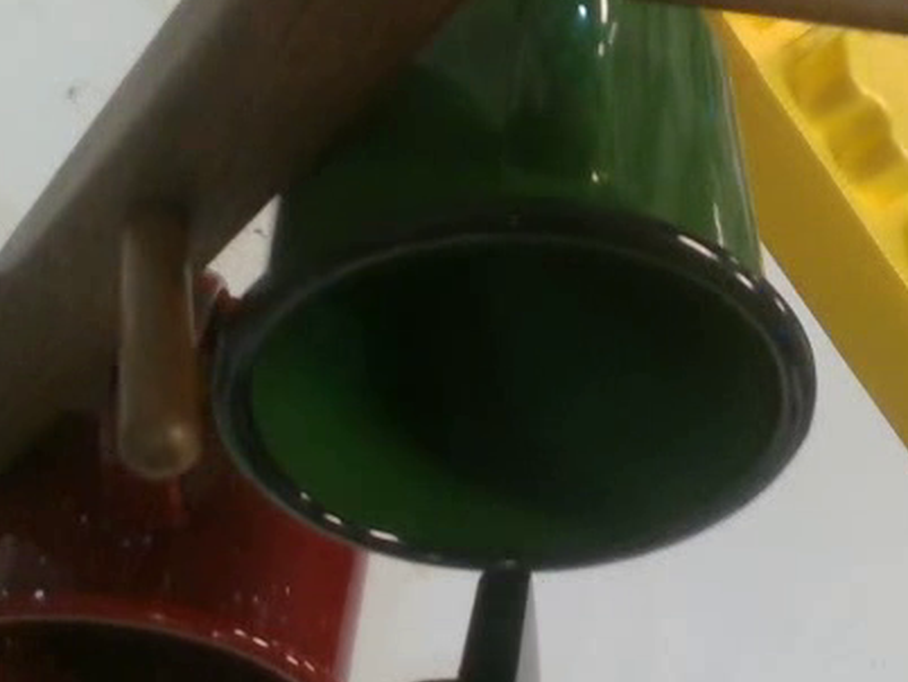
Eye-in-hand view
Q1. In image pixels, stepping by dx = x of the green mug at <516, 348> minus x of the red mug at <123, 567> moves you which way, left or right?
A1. right

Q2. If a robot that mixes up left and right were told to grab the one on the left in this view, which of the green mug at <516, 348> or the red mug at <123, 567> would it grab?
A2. the green mug

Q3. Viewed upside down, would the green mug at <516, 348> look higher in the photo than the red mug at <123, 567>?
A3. no

